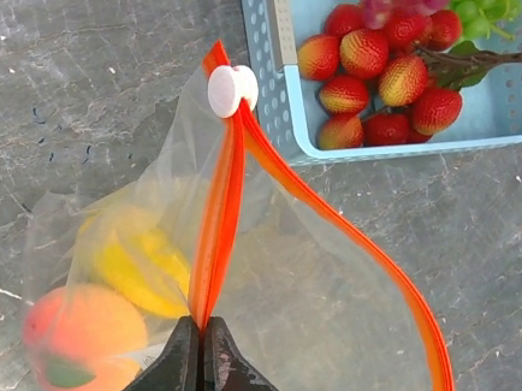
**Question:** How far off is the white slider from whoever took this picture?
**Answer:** about 15.0cm

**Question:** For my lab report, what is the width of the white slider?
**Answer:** about 1.7cm

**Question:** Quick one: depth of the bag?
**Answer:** about 14.4cm

